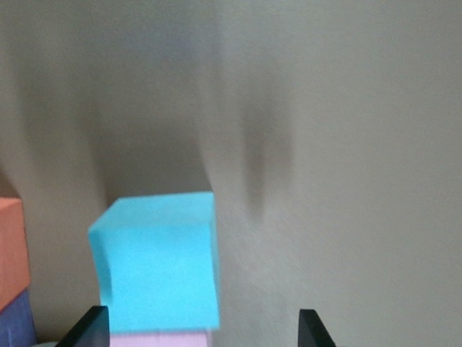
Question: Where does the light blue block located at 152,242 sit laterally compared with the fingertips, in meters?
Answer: The lateral offset of the light blue block located at 152,242 from the gripper fingertips is 0.023 m left.

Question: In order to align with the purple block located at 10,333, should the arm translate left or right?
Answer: Aligning the TCP with the purple block located at 10,333 requires a shift to the left.

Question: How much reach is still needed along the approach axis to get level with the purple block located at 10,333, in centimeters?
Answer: The approach-axis offset between the TCP and the purple block located at 10,333 is 3.8 cm.

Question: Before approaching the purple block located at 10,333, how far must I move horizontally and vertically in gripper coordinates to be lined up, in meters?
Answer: Aligning the claw with the purple block located at 10,333 in the end effector's frame takes 0.127 m left and 0.024 m down.

